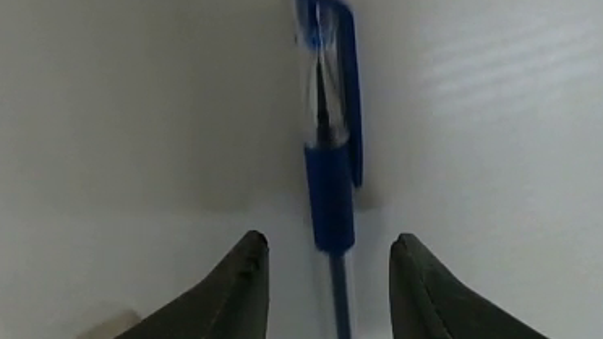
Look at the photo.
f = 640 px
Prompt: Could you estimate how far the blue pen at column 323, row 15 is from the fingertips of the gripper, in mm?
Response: The fingertips are 53 millimetres from the blue pen.

